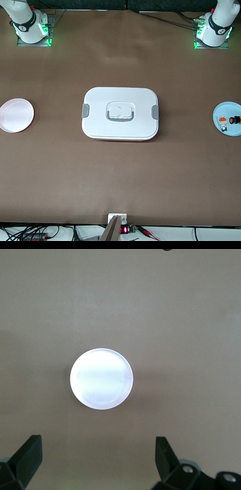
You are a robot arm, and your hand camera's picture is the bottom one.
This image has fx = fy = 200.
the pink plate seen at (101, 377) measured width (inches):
7
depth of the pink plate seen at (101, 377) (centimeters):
59
